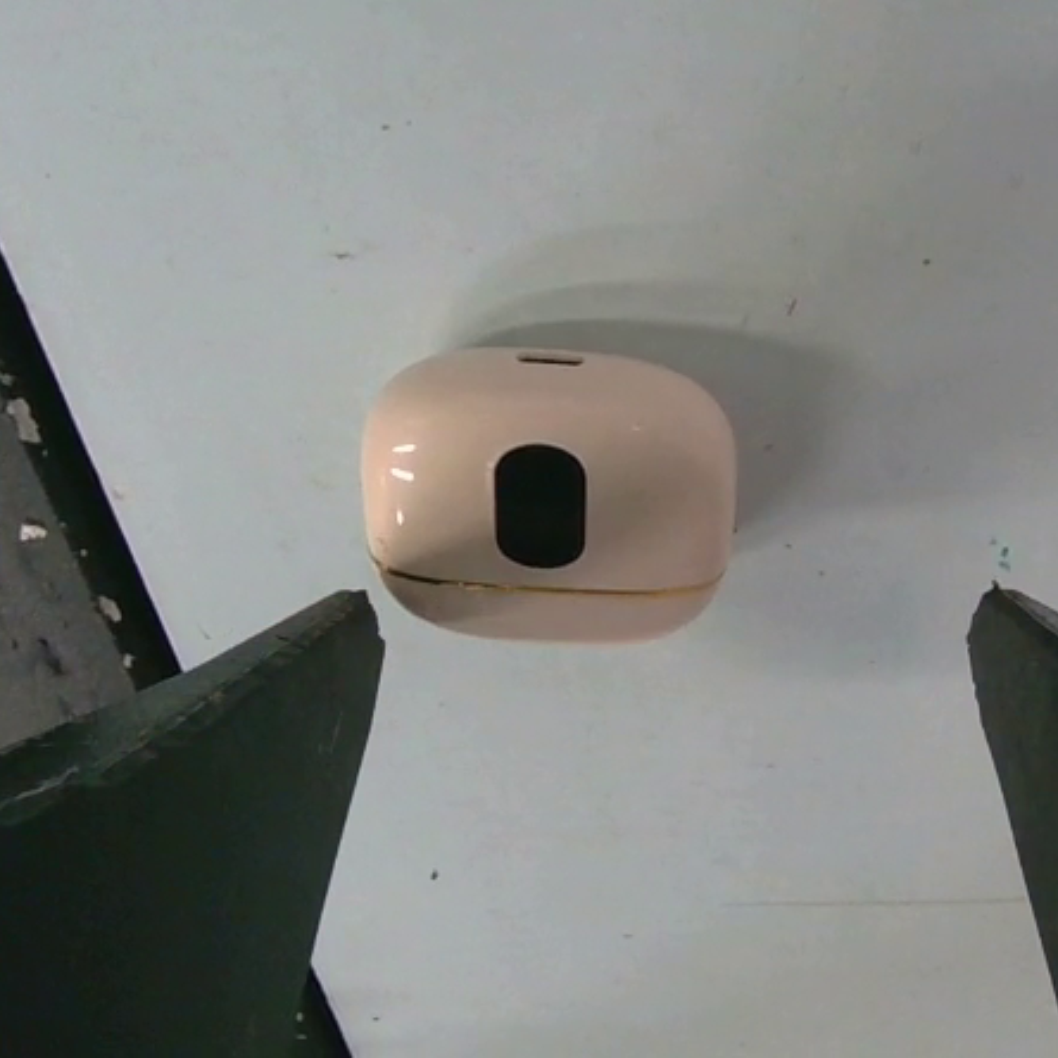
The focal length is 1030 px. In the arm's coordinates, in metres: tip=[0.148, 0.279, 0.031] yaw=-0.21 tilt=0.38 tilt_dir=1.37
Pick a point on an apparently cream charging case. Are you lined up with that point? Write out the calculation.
Apparently cream charging case: pixel (545, 457)
Going straight down, the gripper lands at: (672, 609)
Gap right in the image ≈ -0.017 m
Gap up in the image ≈ 0.025 m
Image right, in the arm's axes = (cos(yaw), sin(yaw)) = (cos(-0.21), sin(-0.21)) = (0.978, -0.208)
Image up, in the arm's axes = (-sin(yaw), cos(yaw)) = (0.208, 0.978)
Move = gap right * image right + gap up * image up = -0.017 * (0.978, -0.208) + 0.025 * (0.208, 0.978) = (-0.011, 0.028) m
Target = tip + move = (0.148, 0.279) + (-0.011, 0.028) = (0.137, 0.307) m
Distance to move = sqrt((-0.011)^2 + 0.028^2) = 0.030 m
Lined up (within 0.02 m)? 0.030 >= 0.02, so no
